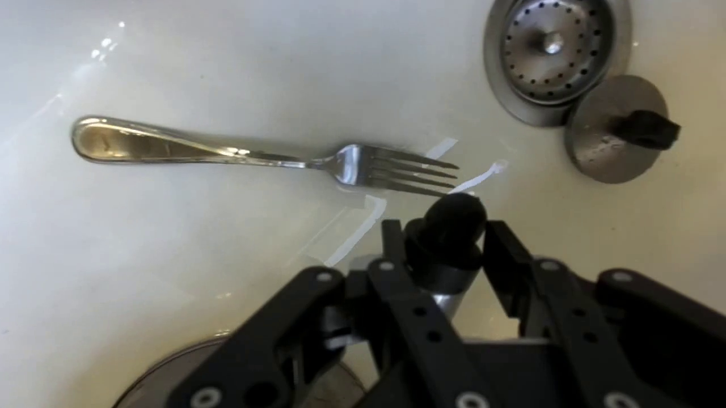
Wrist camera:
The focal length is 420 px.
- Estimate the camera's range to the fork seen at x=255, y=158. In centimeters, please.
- 24.4cm.
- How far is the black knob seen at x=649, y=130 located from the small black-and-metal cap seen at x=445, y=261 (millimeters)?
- 185mm.
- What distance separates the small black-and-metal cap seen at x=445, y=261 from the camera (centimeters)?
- 16.0cm.
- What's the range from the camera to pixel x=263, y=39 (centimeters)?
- 22.9cm.
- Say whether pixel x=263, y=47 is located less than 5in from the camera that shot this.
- Nope.
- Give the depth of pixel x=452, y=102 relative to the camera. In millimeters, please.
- 266mm.
